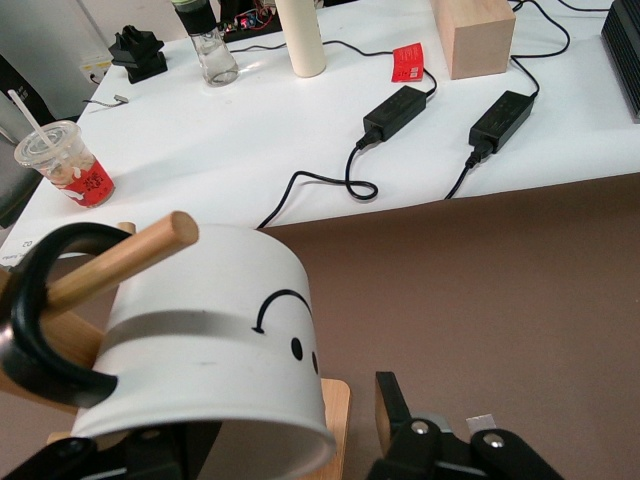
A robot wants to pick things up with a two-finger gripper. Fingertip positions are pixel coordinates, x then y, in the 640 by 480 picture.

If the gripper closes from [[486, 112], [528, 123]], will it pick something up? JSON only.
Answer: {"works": true}

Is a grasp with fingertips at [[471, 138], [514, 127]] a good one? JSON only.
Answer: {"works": false, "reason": "too_narrow"}

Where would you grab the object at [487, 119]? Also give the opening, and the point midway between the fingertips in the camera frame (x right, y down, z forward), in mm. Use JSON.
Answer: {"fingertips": [[474, 117], [519, 141]], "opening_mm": 83, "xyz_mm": [258, -171, 573]}

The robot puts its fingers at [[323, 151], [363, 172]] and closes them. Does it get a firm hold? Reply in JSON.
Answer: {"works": false, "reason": "misses"}

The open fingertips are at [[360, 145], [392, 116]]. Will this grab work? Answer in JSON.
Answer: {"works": false, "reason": "too_narrow"}

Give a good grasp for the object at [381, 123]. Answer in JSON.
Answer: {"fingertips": [[356, 122], [398, 139]]}

